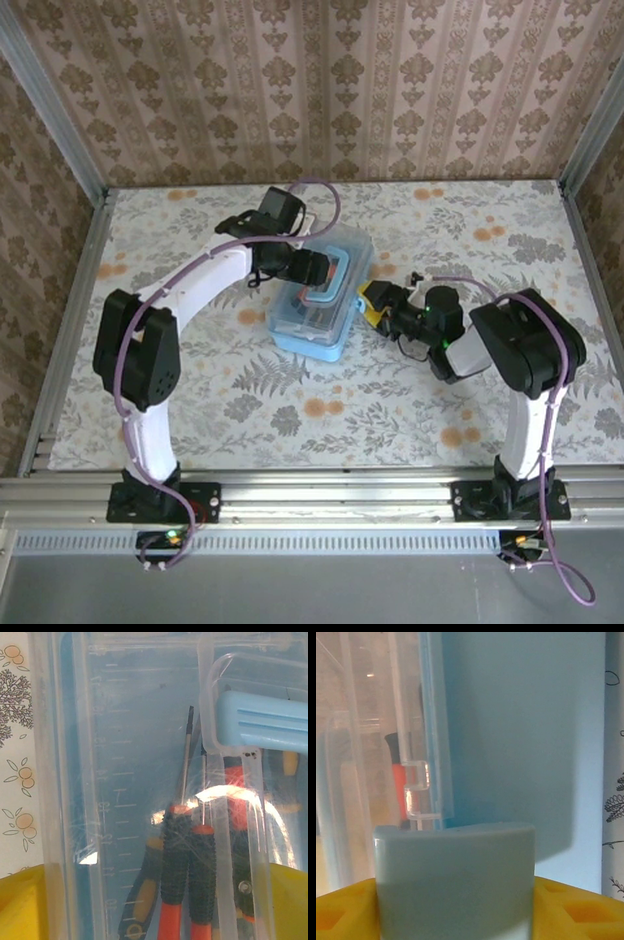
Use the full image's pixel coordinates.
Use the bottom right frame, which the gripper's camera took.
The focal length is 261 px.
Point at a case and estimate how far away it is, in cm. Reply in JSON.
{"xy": [523, 732], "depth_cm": 9.6}
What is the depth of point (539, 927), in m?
0.075
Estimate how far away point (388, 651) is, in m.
0.086
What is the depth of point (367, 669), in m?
0.088
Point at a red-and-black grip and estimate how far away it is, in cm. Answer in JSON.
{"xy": [399, 784], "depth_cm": 9.1}
